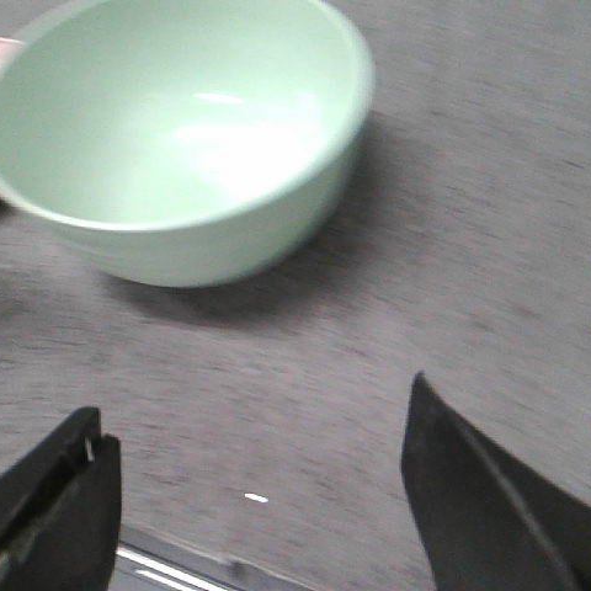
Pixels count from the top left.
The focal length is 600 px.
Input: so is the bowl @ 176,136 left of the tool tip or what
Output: yes
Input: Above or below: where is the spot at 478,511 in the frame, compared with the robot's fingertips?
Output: below
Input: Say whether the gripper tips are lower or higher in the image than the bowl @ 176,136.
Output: lower
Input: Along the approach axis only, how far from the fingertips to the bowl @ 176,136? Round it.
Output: 30 centimeters
